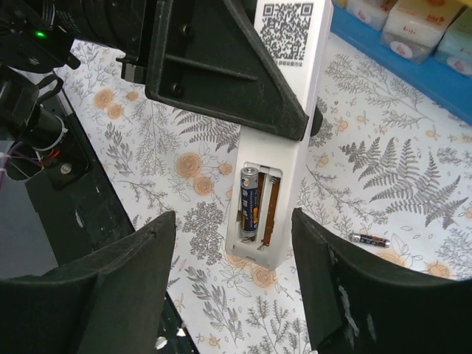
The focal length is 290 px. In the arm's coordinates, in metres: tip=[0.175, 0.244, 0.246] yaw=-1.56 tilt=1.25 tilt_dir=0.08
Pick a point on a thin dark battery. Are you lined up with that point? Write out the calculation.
Thin dark battery: at (249, 173)
Going straight down, the gripper lands at: (242, 228)
Gap right in the picture: about 0.008 m
Gap up in the picture: about 0.024 m
Picture right, in the arm's axes = (cos(yaw), sin(yaw)) = (cos(-1.56), sin(-1.56)) = (0.011, -1.000)
Picture up, in the arm's axes = (-sin(yaw), cos(yaw)) = (1.000, 0.011)
Move = gap right * picture right + gap up * picture up = 0.008 * (0.011, -1.000) + 0.024 * (1.000, 0.011) = (0.024, -0.008) m
New position = tip + move = (0.175, 0.244) + (0.024, -0.008) = (0.199, 0.236) m
Distance to move = sqrt(0.024^2 + (-0.008)^2) = 0.025 m
Lined up (within 0.02 m)? 0.025 >= 0.02, so no
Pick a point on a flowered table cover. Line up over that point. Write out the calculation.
Flowered table cover: at (387, 173)
Going straight down, the gripper lands at: (242, 228)
Gap right in the picture: about 0.153 m
Gap up in the picture: about 0.106 m
Picture right, in the arm's axes = (cos(yaw), sin(yaw)) = (cos(-1.56), sin(-1.56)) = (0.011, -1.000)
Picture up, in the arm's axes = (-sin(yaw), cos(yaw)) = (1.000, 0.011)
Move = gap right * picture right + gap up * picture up = 0.153 * (0.011, -1.000) + 0.106 * (1.000, 0.011) = (0.108, -0.152) m
New position = tip + move = (0.175, 0.244) + (0.108, -0.152) = (0.283, 0.092) m
Distance to move = sqrt(0.108^2 + (-0.152)^2) = 0.186 m
Lined up before moving (within 0.02 m)? 0.186 >= 0.02, so no
